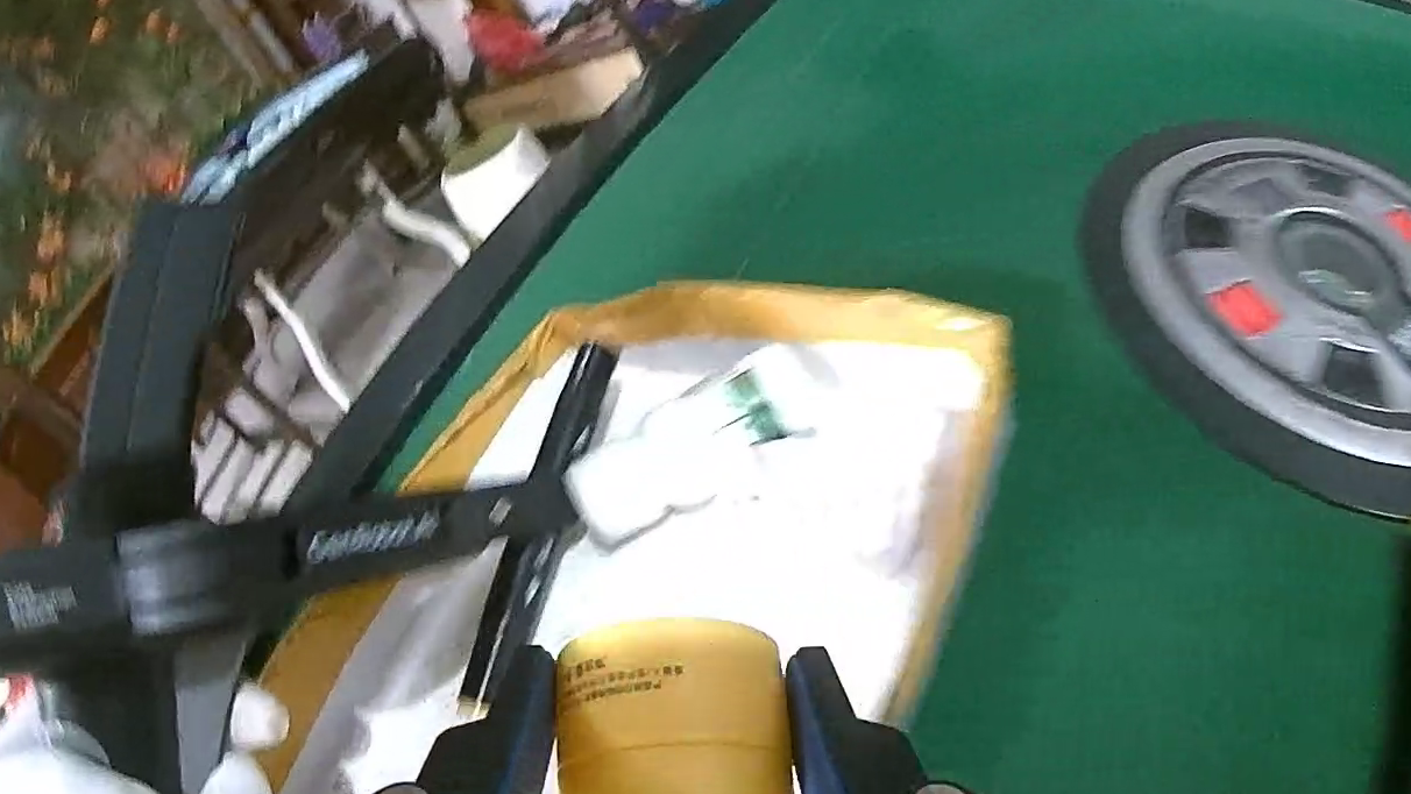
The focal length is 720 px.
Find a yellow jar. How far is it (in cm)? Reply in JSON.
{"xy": [672, 711], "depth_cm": 9.4}
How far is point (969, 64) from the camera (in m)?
0.350
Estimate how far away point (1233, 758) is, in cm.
12.5
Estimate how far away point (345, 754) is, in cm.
22.5
